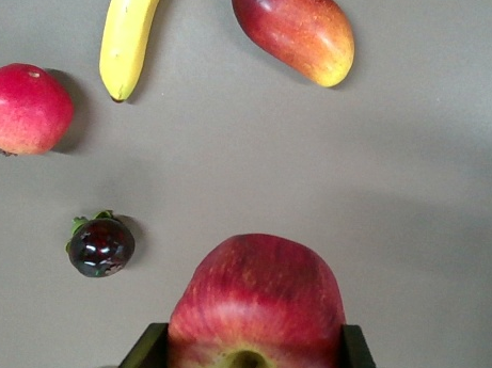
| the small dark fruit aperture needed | 6.1 centimetres |
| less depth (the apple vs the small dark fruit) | the apple |
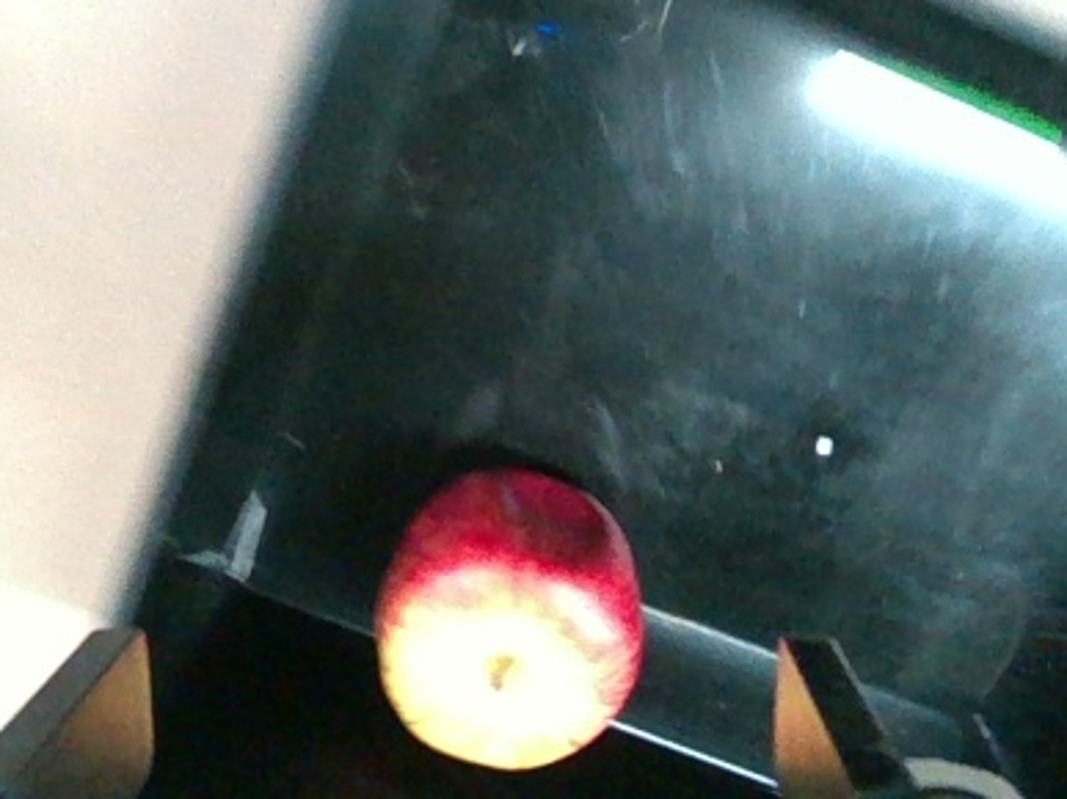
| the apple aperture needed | 6.4 centimetres |
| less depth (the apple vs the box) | the apple |
